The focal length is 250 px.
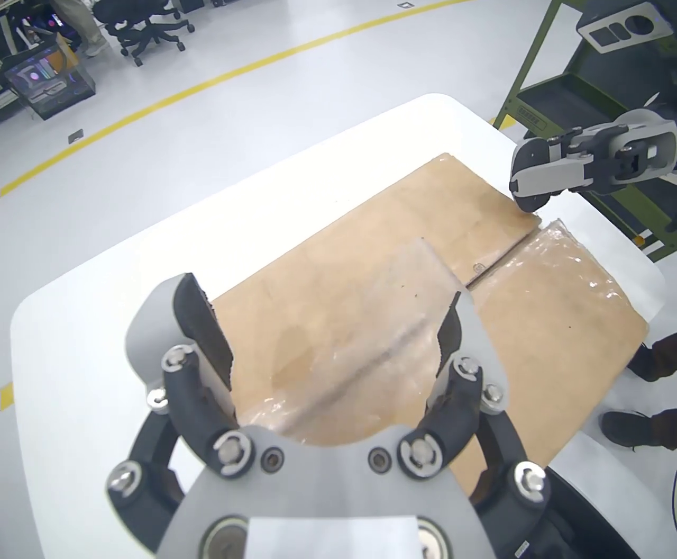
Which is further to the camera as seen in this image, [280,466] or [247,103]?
[247,103]

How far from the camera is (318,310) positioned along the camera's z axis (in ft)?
0.69

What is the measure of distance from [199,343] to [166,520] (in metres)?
0.05

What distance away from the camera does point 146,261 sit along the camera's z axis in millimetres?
433

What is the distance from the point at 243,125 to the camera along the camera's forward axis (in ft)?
4.93

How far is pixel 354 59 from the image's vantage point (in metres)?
1.74

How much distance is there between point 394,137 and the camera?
50.6 centimetres

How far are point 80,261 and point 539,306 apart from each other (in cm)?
171.6

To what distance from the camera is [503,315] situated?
0.665 feet

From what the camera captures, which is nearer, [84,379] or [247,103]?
[84,379]

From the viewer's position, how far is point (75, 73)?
1662 mm

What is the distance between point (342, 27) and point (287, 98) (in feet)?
3.38

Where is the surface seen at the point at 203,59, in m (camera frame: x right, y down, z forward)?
(-0.983, -1.734, 1.854)

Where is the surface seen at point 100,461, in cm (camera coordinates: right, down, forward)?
(-31.1, 24.4, 31.4)

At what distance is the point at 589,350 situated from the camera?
0.18 meters

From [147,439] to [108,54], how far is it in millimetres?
3507

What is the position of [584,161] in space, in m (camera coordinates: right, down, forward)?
(0.193, -0.091, 0.176)

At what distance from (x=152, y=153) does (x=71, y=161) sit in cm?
59.1

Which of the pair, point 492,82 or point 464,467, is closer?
point 464,467

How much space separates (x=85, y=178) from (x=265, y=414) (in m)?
2.00

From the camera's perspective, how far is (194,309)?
97 millimetres

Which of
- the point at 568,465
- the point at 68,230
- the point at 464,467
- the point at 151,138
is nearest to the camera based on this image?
the point at 464,467

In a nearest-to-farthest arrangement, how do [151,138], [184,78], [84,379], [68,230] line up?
[84,379] → [68,230] → [151,138] → [184,78]
